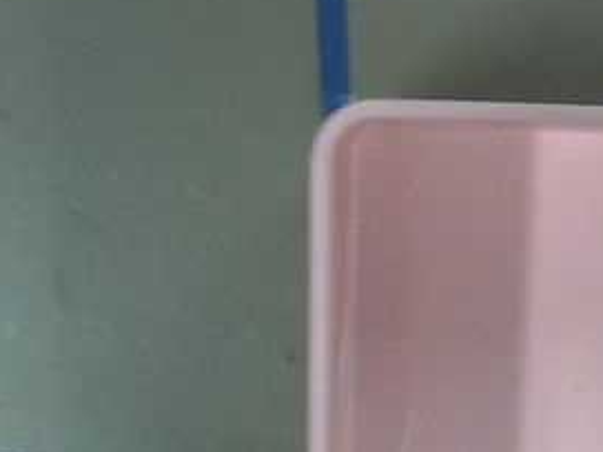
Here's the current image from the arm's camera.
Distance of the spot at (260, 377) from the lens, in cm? 34.1 centimeters.
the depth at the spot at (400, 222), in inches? 13.0 inches.
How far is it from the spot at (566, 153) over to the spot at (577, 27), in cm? 4.0 centimeters.
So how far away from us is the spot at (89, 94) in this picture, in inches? 13.1 inches.
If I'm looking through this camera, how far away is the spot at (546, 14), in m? 0.321 meters.
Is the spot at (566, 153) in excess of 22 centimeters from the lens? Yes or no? Yes.
